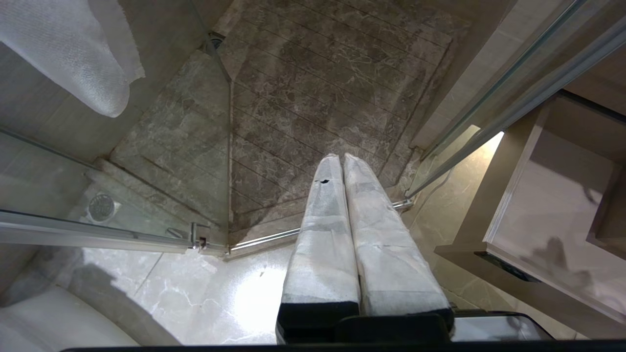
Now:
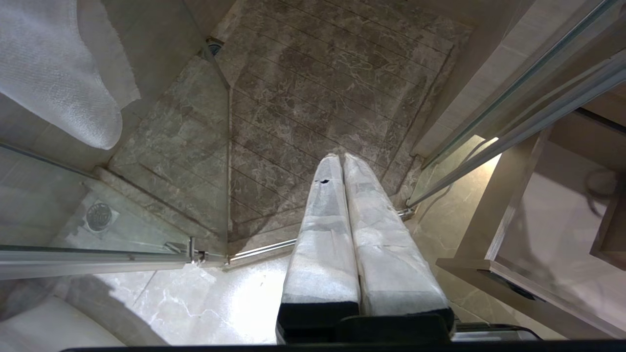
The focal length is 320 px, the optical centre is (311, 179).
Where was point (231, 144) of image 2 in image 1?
[231, 137]
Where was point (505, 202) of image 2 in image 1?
[502, 188]
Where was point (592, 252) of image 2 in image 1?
[588, 239]
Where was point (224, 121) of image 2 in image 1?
[225, 113]
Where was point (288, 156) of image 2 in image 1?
[289, 148]
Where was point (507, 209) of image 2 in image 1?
[504, 194]
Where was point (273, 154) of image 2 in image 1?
[274, 146]
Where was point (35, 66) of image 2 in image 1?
[48, 26]
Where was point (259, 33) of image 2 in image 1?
[260, 27]
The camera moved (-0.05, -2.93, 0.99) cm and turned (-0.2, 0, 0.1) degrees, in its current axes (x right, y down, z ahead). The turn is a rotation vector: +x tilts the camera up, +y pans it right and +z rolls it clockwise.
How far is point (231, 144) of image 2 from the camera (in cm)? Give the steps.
Same point in image 1: (231, 137)
Lens distortion: small
With the camera's turn undone = (231, 137) rotated by (0.2, 0, -0.1) degrees = (231, 136)
Parallax in y = 136 - 144 = -8 px, too small to triangulate
Depth by eye ≈ 101.7 cm
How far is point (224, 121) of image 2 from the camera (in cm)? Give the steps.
Same point in image 1: (225, 113)
Lens distortion: small
With the camera's turn undone = (225, 113) rotated by (0.2, 0, -0.1) degrees = (225, 112)
Parallax in y = 112 - 121 = -9 px, too small to triangulate
Depth by eye ≈ 99.3 cm
